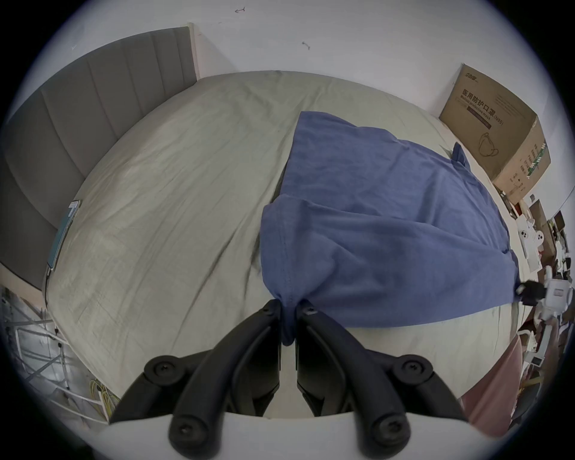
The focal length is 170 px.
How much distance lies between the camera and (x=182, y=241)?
15.9cm

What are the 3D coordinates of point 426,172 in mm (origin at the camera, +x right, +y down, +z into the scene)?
(269, -112, 245)

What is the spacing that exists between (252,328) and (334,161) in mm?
233

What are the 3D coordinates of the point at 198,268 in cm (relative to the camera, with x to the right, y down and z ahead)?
(-8.6, 3.7, 14.7)

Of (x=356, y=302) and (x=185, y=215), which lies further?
(x=185, y=215)

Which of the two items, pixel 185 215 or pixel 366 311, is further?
pixel 185 215

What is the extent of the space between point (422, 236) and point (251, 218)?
8.24 inches

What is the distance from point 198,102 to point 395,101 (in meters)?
0.813

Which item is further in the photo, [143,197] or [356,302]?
[143,197]

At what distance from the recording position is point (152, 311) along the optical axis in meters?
0.121

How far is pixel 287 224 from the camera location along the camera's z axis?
0.169 meters

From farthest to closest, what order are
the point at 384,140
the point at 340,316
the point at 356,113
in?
the point at 356,113, the point at 384,140, the point at 340,316

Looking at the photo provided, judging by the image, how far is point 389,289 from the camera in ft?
0.485

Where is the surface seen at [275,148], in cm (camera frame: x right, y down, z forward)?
(-1.8, -12.4, 23.7)

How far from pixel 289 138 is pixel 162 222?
224mm

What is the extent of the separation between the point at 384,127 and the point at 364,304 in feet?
1.339

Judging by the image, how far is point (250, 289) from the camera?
142mm

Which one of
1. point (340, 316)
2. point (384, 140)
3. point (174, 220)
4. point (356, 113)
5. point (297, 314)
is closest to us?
point (297, 314)

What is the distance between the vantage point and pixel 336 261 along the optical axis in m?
0.158

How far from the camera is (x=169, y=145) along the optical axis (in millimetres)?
244

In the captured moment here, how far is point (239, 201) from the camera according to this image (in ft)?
0.612

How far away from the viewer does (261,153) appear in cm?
22.9

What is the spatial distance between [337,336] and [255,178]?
18.9 cm
